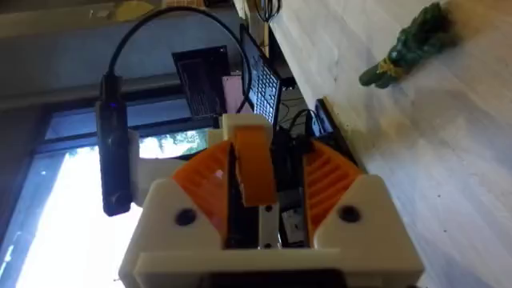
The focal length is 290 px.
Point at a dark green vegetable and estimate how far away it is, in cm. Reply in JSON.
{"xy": [408, 44], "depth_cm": 23.6}
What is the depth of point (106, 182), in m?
0.312
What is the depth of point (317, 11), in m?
0.494
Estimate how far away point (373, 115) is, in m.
0.355
